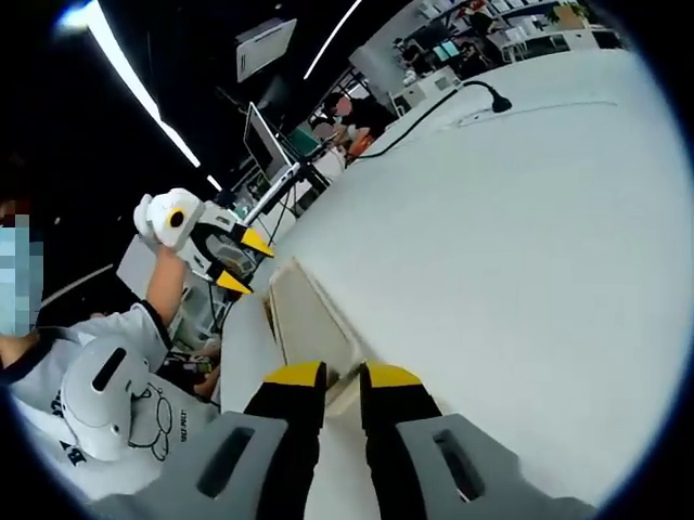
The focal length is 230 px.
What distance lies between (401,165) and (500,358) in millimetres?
356

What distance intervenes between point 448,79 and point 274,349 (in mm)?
4053

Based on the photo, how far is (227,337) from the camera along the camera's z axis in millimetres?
399

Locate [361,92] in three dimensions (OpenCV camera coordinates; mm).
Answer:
(446, -4199, 4635)

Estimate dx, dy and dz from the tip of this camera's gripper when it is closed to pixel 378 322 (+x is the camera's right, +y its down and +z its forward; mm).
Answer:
(14, -9, 35)

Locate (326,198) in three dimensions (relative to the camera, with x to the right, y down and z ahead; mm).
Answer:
(-44, -158, 579)

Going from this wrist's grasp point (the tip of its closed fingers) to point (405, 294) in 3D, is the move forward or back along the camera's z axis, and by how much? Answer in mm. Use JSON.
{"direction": "forward", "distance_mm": 37}

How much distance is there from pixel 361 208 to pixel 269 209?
0.426 metres

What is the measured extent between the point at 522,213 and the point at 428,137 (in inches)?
13.09

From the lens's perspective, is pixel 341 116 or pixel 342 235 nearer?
pixel 342 235

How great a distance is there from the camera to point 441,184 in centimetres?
23.1

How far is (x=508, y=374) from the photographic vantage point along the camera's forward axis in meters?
0.075

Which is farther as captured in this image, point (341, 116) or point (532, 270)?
point (341, 116)

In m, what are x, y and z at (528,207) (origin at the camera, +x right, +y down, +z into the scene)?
(0.134, -0.038, 0.123)

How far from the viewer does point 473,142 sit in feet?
0.794

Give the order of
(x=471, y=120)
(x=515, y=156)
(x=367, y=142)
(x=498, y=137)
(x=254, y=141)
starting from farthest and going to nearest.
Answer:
(x=367, y=142)
(x=254, y=141)
(x=471, y=120)
(x=498, y=137)
(x=515, y=156)

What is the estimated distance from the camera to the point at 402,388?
8.1cm

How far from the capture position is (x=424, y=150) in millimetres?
345

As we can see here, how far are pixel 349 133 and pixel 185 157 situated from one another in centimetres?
328.0

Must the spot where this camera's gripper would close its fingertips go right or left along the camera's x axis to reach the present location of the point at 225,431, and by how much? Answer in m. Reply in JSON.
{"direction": "left", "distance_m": 0.045}

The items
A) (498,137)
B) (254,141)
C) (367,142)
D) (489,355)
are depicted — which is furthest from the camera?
(367,142)

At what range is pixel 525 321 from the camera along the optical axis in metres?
0.085

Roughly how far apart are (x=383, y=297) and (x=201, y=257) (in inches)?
9.57

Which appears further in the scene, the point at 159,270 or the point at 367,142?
the point at 367,142

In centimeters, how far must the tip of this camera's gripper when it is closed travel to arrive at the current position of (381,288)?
7.1

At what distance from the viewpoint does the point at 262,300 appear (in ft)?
1.267

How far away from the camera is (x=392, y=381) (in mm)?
87
